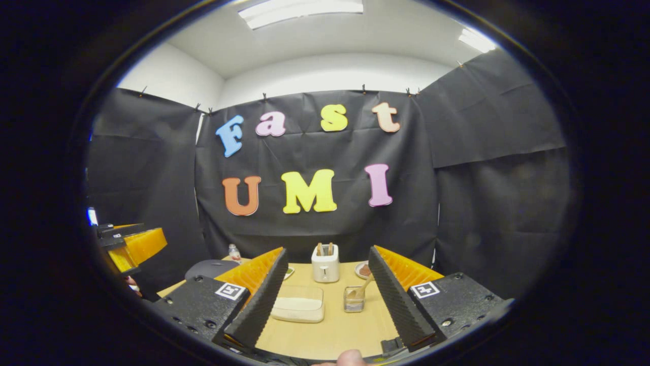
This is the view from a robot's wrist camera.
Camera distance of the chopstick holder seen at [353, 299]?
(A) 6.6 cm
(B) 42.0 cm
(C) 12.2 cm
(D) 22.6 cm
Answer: B
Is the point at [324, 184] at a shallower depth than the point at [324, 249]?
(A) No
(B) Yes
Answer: A
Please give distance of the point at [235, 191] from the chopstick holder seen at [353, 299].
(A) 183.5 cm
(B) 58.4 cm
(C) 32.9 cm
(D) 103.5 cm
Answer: D
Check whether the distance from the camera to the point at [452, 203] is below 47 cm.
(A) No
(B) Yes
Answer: A
